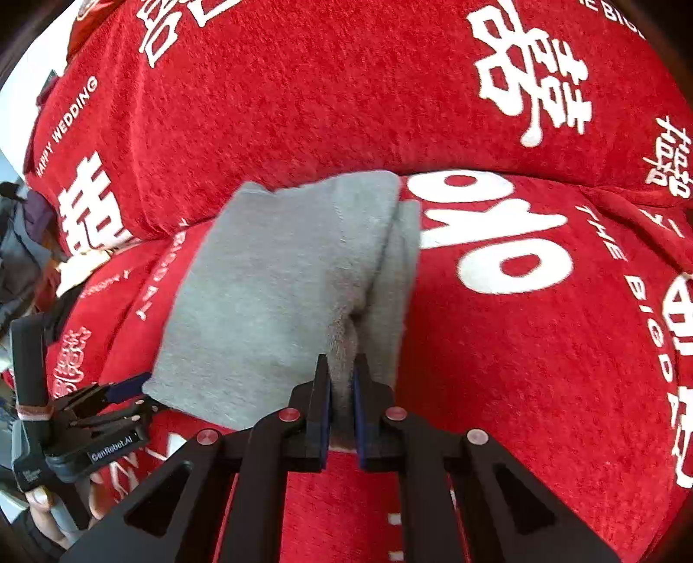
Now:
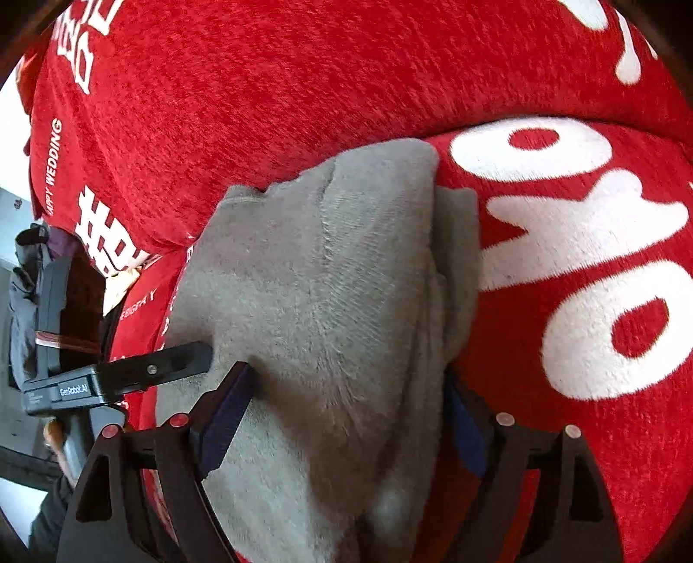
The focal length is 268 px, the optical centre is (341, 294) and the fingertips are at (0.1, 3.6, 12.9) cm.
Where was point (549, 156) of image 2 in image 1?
[468, 190]
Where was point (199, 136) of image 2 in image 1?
[246, 137]
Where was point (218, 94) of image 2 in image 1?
[275, 113]
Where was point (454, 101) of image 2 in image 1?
[415, 155]
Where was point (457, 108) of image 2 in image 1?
[416, 159]
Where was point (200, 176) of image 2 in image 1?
[228, 168]
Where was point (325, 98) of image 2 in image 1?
[341, 138]
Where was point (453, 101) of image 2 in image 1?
[414, 155]
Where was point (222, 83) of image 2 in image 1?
[281, 107]
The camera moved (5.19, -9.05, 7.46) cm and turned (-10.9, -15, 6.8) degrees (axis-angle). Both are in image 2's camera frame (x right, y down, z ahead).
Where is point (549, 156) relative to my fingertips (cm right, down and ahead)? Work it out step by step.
Same point in image 1: (468, 190)
Lens distortion: too large to triangulate
Depth by eye ≈ 11.1 cm
Right of the camera ≈ 12.9 cm
Down from the camera ≈ -8.5 cm
From the fingertips = (right, down, depth) - fingertips = (12.9, -8.5, 11.1) - (0.1, 3.6, 12.9) = (12.8, -12.1, -1.8) cm
Between the fingers? no
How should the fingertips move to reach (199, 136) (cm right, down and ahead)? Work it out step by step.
Same point in image 1: (246, 137)
Lens distortion: too large to triangulate
Depth by eye ≈ 18.1 cm
Right of the camera ≈ -12.6 cm
Down from the camera ≈ -14.0 cm
From the fingertips = (right, down, depth) - fingertips = (-12.6, -14.0, 18.1) - (0.1, 3.6, 12.9) = (-12.7, -17.6, 5.2) cm
Between the fingers? no
